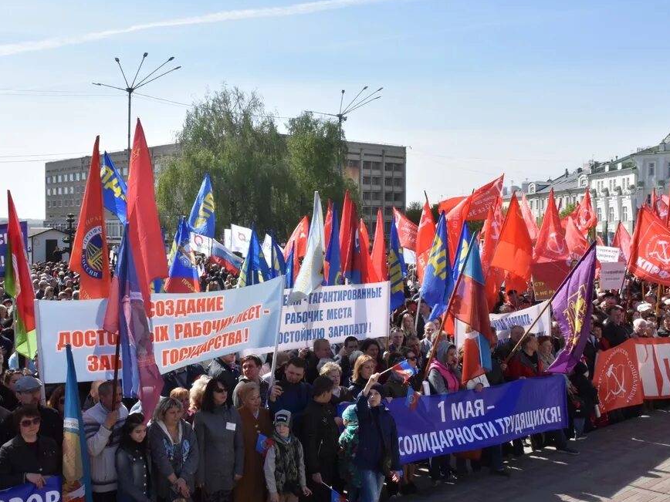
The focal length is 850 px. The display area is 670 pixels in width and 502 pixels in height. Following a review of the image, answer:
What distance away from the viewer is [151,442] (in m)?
6.80

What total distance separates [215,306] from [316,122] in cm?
4694

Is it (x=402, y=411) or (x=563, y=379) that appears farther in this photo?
(x=563, y=379)

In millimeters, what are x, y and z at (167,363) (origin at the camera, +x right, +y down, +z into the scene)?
(-1523, 1027, 7660)

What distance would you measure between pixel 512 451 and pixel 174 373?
4475 mm

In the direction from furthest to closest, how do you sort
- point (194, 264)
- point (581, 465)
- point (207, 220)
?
point (207, 220) → point (194, 264) → point (581, 465)

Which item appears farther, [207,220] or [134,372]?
[207,220]

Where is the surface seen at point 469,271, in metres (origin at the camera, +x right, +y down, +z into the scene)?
(1.50, 0.23, 9.61)

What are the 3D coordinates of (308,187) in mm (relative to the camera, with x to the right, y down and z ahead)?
(-1663, -3924, 52624)

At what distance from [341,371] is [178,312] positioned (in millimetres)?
2233

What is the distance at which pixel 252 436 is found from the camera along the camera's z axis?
7.67m

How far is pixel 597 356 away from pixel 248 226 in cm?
3903

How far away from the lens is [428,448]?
9.31m

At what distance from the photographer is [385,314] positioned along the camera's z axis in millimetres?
11506

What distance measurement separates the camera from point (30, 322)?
874 cm

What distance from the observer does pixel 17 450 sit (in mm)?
6081

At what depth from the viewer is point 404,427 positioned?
904cm

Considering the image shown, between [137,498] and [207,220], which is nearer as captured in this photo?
[137,498]

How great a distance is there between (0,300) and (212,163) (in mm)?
34360

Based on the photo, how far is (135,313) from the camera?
6932 mm

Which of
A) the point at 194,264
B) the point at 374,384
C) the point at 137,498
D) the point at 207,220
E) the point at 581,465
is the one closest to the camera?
the point at 137,498

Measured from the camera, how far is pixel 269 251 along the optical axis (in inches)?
650

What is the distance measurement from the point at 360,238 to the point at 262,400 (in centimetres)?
642
